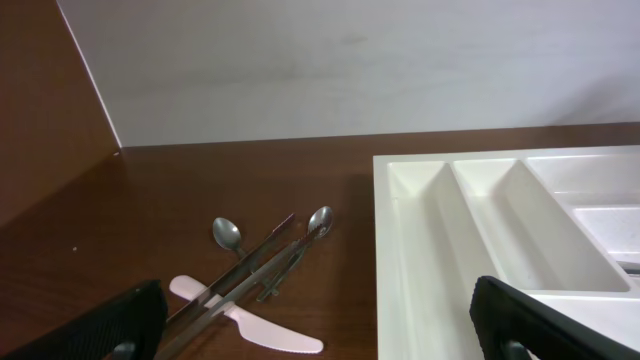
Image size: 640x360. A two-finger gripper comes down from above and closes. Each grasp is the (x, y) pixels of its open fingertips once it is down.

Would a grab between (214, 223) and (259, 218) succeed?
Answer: No

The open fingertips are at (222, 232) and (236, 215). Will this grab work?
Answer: No

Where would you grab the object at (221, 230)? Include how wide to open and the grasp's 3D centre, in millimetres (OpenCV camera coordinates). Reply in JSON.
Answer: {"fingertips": [[204, 240], [252, 238]], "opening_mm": 58, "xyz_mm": [-109, 68, 378]}

